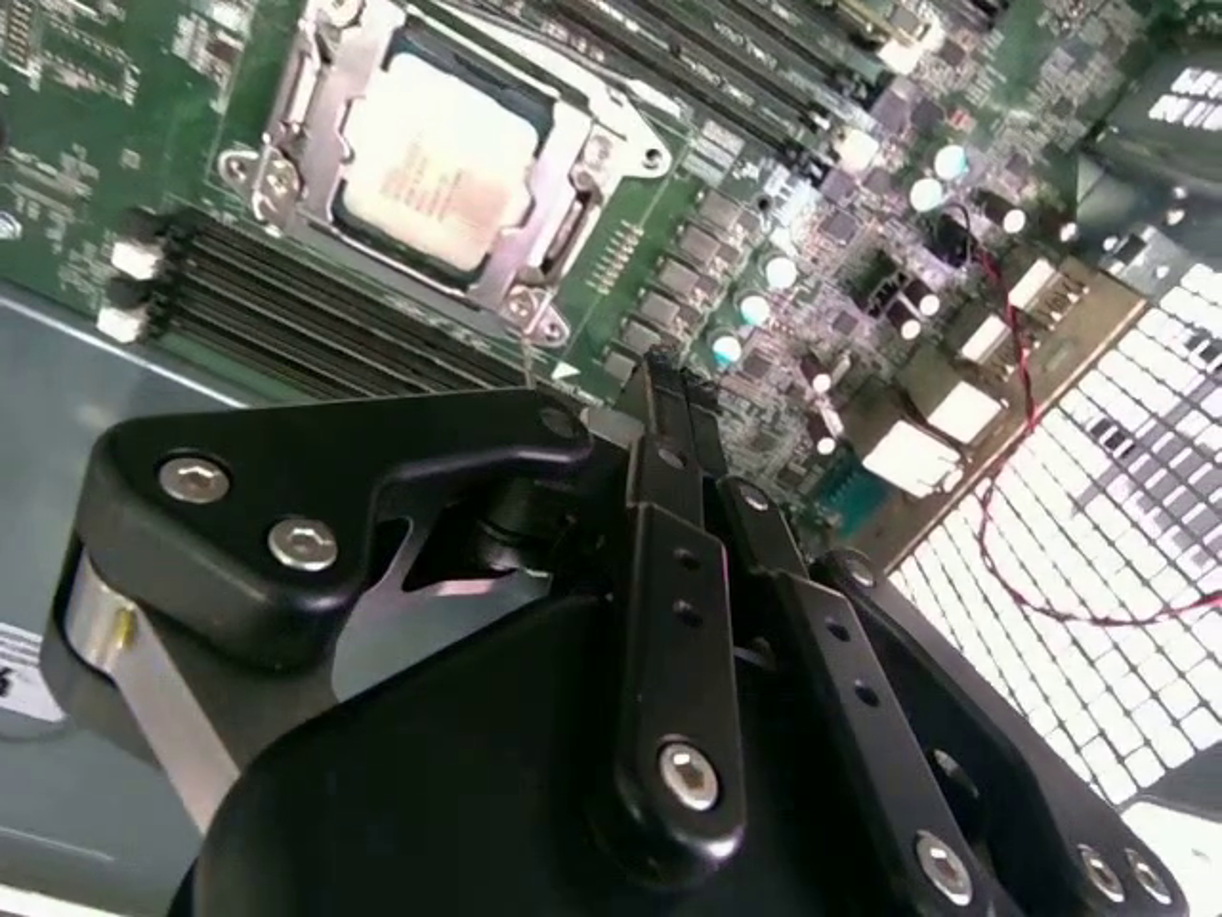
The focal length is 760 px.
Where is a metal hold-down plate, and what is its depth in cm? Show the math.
Position in the image: (596, 144)
Endpoints: (283, 81), (594, 223)
Span in the image = √((594 − 283)² + (223 − 81)²) = 342 px
True span ≈ 8.3 cm
Depth = focal length × true span ÷ span in the image = 760 × 8.3 ÷ 342 = 18.4 cm
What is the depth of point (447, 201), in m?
0.20
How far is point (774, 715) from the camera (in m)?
0.08
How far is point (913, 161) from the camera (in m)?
0.20
